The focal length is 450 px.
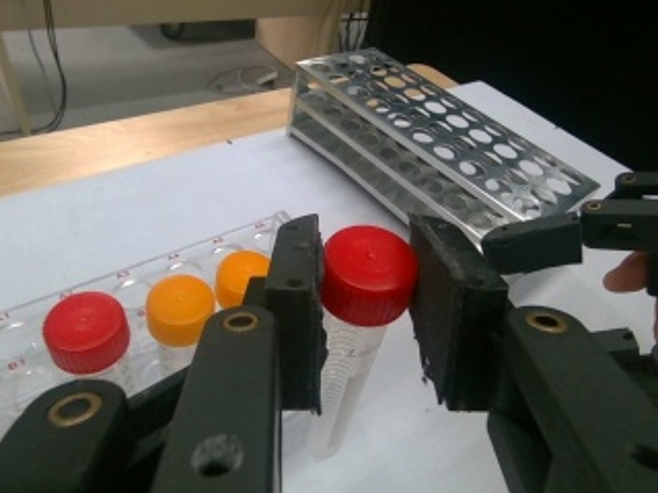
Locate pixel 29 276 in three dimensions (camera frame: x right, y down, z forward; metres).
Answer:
(-0.185, 0.018, 0.270)

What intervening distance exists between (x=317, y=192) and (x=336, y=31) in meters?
1.659

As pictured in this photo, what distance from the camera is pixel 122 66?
187.6 cm

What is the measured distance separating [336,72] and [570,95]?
0.905 metres

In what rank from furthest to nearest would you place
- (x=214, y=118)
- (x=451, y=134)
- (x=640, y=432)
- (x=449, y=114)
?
1. (x=214, y=118)
2. (x=449, y=114)
3. (x=451, y=134)
4. (x=640, y=432)

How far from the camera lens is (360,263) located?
0.100 meters

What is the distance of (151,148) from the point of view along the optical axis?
415 millimetres

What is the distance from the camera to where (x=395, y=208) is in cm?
36.1

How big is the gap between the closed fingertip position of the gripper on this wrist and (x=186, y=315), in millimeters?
58

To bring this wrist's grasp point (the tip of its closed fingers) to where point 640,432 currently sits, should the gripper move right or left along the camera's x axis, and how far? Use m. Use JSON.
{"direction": "right", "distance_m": 0.028}

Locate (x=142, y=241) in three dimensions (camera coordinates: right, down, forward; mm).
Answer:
(-130, -4, 308)

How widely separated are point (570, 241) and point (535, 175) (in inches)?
5.95

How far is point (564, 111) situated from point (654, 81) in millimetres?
192

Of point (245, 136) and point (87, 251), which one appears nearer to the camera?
point (87, 251)

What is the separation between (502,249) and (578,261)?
3.2 centimetres

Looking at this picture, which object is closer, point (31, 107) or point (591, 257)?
point (591, 257)

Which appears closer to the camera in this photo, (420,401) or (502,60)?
(420,401)

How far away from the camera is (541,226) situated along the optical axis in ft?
0.626

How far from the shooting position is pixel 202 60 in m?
2.057

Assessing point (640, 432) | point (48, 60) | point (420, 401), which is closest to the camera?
point (640, 432)

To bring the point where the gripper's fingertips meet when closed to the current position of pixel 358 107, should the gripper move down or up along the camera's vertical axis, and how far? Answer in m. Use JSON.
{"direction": "up", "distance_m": 0.111}

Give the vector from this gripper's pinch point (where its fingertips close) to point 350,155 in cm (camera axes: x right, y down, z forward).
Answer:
(1.2, -8.2, 27.9)

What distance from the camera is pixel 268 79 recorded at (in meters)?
2.037

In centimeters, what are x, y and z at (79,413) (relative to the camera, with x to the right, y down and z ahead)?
(-3.3, 2.2, 5.8)

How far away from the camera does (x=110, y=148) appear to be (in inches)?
15.90

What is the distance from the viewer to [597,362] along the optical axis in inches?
2.49

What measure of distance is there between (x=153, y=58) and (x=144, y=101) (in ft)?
1.304
